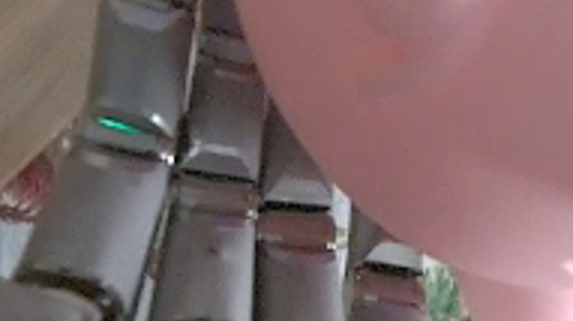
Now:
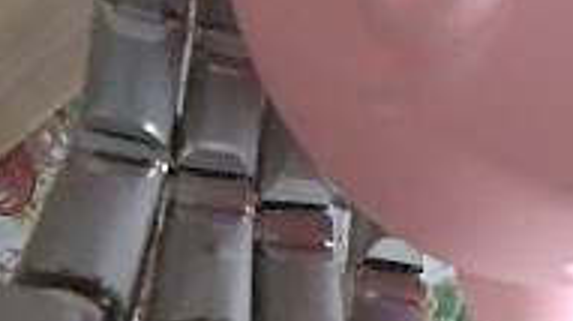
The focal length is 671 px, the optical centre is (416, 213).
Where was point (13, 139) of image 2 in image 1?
[34, 149]
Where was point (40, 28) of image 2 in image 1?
[58, 40]
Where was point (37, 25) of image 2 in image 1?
[55, 37]
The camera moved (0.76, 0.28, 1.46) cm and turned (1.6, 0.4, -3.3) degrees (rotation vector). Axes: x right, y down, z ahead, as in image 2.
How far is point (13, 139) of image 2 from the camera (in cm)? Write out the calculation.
Match in image 1: (34, 149)
Lens distortion: small
Without the rotation = (34, 149) rotated by (-1.6, -0.4, 3.3) degrees = (33, 146)
Shift in x = 33 − 13 = 20 px
Pixels from centre = 33 − 416 = -383 px
Depth = (focal length × move right − pixels from centre × move ahead) / shift = (671 × 0.76 − (-383) × 1.46) / 20 = (509.96 − (-559.18)) / 20 = 1069.14 / 20 = 53.5 cm
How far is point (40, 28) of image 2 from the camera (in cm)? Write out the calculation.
Match in image 1: (58, 40)
Lens distortion: small, but non-square pixels can throw off triangulation
Depth ≈ 42.7 cm
